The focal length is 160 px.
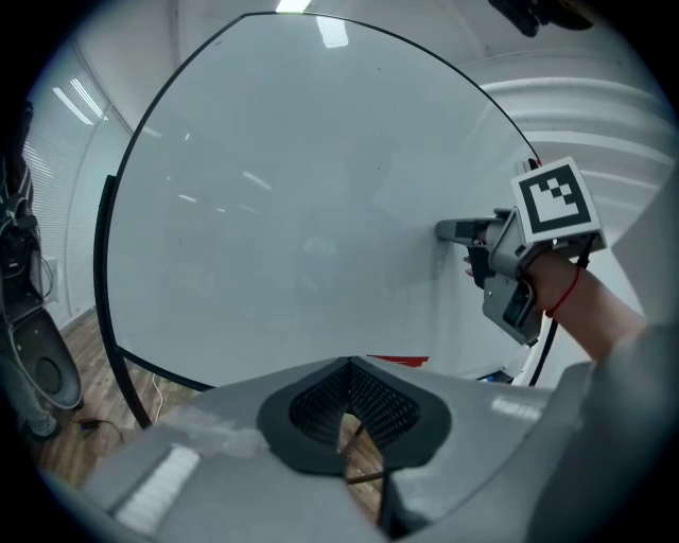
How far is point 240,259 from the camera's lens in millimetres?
177

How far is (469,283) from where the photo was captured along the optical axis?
25.4 cm

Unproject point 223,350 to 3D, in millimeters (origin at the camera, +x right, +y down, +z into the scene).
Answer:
(-170, 109, 184)

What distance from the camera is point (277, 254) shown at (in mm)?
185

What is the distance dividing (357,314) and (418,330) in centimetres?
11.4

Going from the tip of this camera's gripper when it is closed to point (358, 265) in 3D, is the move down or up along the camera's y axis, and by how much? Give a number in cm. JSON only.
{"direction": "up", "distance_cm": 6.4}

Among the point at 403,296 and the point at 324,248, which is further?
the point at 403,296

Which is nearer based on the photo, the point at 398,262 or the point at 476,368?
the point at 398,262

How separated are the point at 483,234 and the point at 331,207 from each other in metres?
0.181

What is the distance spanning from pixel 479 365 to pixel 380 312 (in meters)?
0.358

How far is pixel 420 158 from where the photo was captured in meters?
0.207

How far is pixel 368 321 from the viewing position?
220mm

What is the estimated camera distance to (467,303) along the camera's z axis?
26.0cm

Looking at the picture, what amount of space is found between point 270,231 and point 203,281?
112 mm

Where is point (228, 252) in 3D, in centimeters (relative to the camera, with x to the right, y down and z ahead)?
(-14.1, -2.6, 17.2)

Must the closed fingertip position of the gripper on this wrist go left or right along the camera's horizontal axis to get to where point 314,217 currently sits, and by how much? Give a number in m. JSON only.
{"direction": "left", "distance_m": 0.043}

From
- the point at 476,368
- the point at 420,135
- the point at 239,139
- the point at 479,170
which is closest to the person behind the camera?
the point at 239,139

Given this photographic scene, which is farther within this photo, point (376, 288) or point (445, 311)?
point (445, 311)

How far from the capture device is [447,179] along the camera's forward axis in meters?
0.221

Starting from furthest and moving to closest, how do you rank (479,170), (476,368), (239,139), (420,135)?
(476,368) → (479,170) → (420,135) → (239,139)

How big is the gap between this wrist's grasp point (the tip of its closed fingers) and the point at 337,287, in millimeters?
103

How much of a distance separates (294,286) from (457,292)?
0.891 ft

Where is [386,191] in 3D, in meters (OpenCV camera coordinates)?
(0.060, -0.114, 0.203)

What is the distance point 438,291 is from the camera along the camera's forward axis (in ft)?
0.786

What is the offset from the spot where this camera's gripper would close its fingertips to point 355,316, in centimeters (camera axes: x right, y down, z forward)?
(1.0, 0.5, 10.6)

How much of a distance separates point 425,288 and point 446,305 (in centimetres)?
6.0

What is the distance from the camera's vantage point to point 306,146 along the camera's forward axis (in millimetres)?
174
